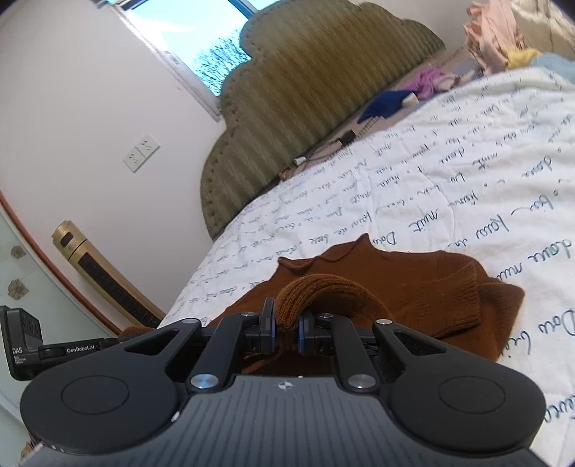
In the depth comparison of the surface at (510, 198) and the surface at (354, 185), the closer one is the surface at (510, 198).
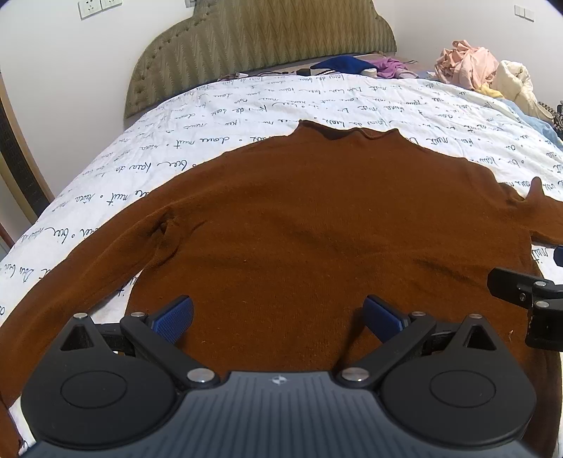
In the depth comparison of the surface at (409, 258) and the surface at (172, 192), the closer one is the surface at (409, 258).
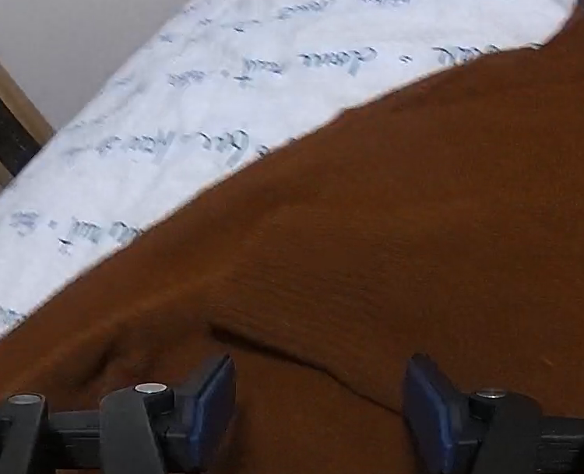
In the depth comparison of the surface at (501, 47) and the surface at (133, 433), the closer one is the surface at (133, 433).
